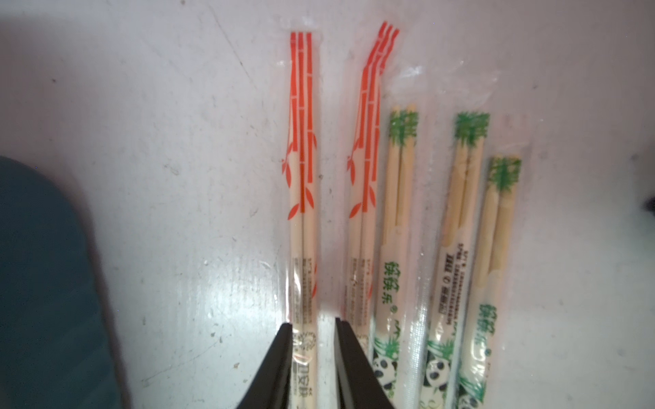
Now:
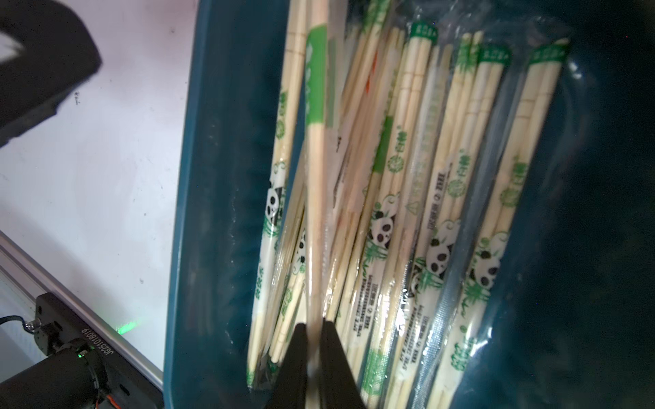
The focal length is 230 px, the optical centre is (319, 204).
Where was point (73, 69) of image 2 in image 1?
moved
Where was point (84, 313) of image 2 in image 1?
out of view
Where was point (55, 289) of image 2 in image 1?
out of view
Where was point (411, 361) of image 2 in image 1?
out of view
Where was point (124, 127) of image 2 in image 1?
out of view
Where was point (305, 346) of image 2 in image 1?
on the gripper
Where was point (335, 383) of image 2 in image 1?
on the gripper
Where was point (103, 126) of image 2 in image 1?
out of view
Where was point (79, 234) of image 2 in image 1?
out of view
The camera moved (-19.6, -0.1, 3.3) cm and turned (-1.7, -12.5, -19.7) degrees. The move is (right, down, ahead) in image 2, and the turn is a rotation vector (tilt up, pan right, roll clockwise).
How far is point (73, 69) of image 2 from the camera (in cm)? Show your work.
Same point in image 1: it moved, so can't triangulate
Depth: about 7.0 cm
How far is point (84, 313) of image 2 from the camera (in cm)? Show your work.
Same point in image 1: out of view, so can't triangulate
Depth: about 24.6 cm
